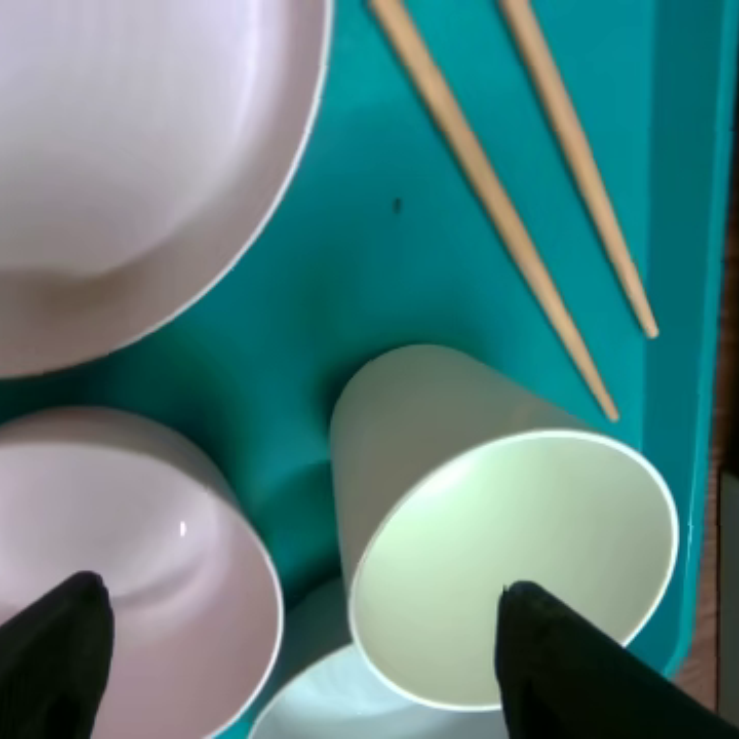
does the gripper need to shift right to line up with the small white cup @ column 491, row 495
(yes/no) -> Yes.
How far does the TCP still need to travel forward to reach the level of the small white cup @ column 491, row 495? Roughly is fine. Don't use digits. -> Nine centimetres.
